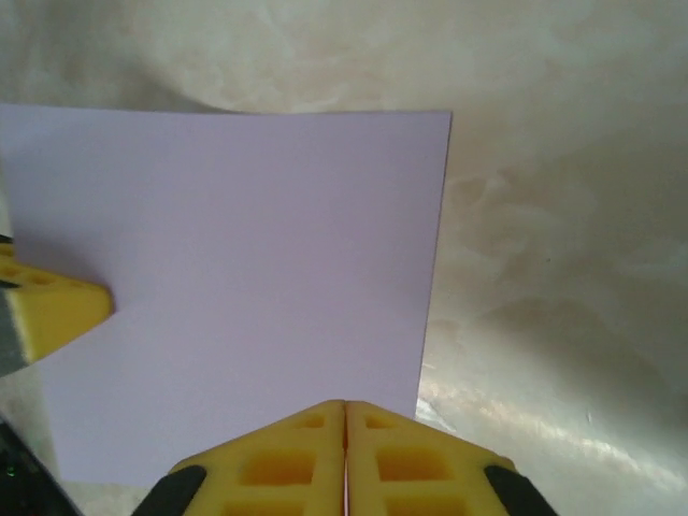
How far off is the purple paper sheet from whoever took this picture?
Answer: Maybe 16.7 cm.
